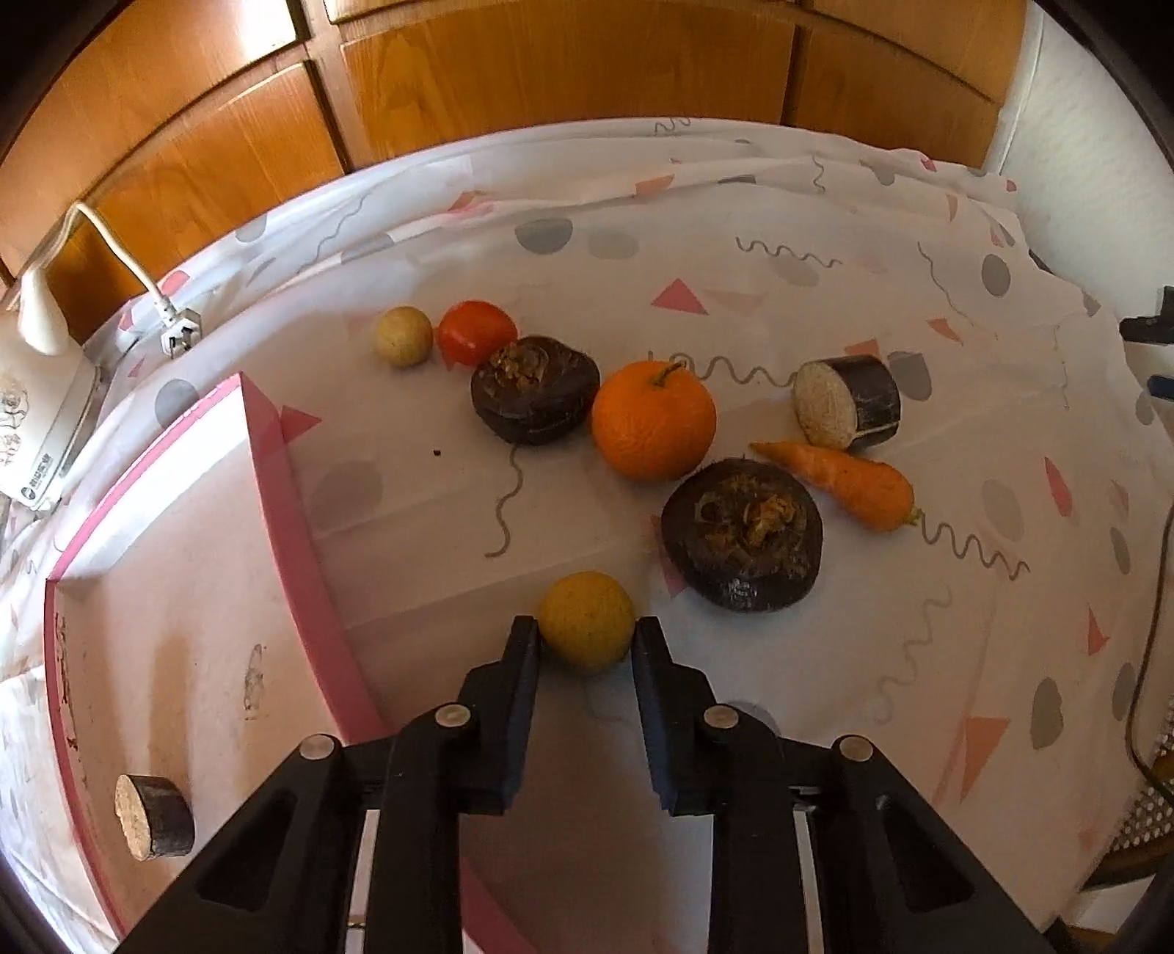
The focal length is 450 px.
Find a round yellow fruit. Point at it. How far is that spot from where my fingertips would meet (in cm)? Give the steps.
Where the fingertips would meet: pixel (582, 628), depth: about 13.1 cm
Round yellow fruit: pixel (587, 620), depth: about 10.7 cm
Ahead = object depth - fingertip depth = 10.7 - 13.1 = -2.4 cm
Right of the fingertips: about 0.1 cm
Down from the fingertips: about -0.8 cm
Distance = sqrt(ahead^2 + right^2 + down^2) = sqrt((-2.4)^2 + 0.1^2 + (-0.8)^2) = 2.5 cm
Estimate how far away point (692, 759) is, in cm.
6.6
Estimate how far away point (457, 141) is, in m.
0.24
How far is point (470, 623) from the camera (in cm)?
12.7
